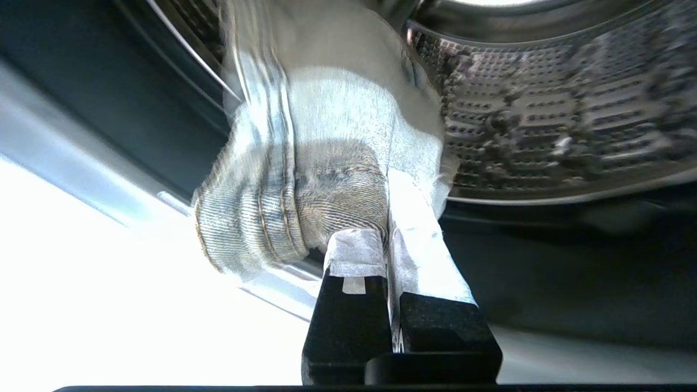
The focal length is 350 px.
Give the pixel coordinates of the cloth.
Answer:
(316, 164)

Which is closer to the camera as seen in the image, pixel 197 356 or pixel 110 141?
pixel 110 141

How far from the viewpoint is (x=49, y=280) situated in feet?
1.756

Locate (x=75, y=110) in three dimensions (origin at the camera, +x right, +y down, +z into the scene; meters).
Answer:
(-0.175, -0.054, 0.223)

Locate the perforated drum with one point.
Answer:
[545,120]

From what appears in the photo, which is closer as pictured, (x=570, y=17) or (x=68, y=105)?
(x=68, y=105)

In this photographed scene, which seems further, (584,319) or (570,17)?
(570,17)

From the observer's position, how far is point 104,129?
0.234m

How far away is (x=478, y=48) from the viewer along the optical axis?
50.9 cm

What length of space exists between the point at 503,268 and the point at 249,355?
0.471 meters

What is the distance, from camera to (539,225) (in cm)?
24.5

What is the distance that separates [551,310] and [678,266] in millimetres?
70

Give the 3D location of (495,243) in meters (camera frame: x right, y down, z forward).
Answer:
(0.107, 0.035, 0.256)

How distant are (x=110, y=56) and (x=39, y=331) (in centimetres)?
51.4

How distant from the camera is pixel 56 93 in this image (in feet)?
0.700

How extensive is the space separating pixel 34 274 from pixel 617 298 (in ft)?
2.368

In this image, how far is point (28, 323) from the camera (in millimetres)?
511

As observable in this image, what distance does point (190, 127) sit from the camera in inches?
10.07

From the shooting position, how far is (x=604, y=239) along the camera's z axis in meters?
0.215
